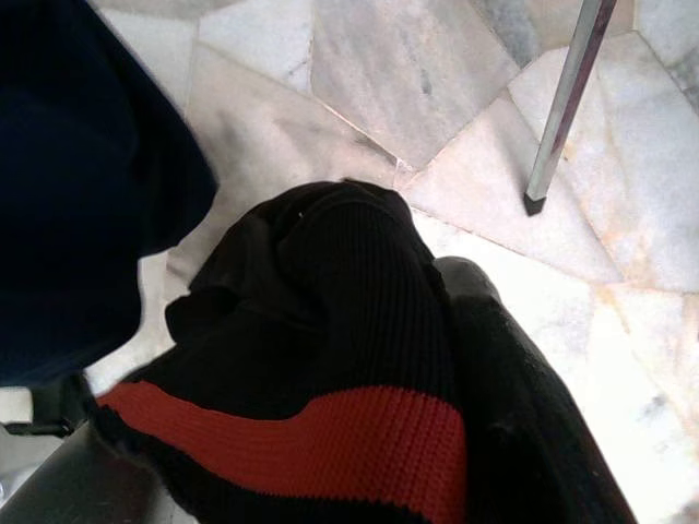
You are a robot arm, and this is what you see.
How far is the point at x=247, y=199 from me, looking through this camera? In millimetres, please. No need to be exact. Answer in JSON.

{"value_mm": 643}

How much deeper does the point at x=631, y=342 sit in the image than the point at x=218, y=444? In millimetres, please. No need to be exact. Answer in JSON.

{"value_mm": 616}

The point at x=655, y=287 is how far from the camera? In millimetres, please. No need to be exact. Answer in JSON.

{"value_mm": 687}

I'm wondering how far the point at x=305, y=74 is from the point at x=655, y=287. In millimetres, please. No need to be exact. Answer in JSON.

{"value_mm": 626}

Give me the range from the camera to the point at x=625, y=43. In millimetres, please. No need to be exact. Answer in JSON.

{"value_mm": 689}

Is the camera more than 1200 millimeters away from the point at x=305, y=74? Answer in JSON.

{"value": false}

distance from camera to the point at x=458, y=22? In millimetres, please. No need to be exact. Answer in JSON.

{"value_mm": 667}

Tell me the distance between the point at x=631, y=342 and the point at x=247, y=199. In millimetres, please. No need to be exact. Answer in JSON.

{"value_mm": 623}

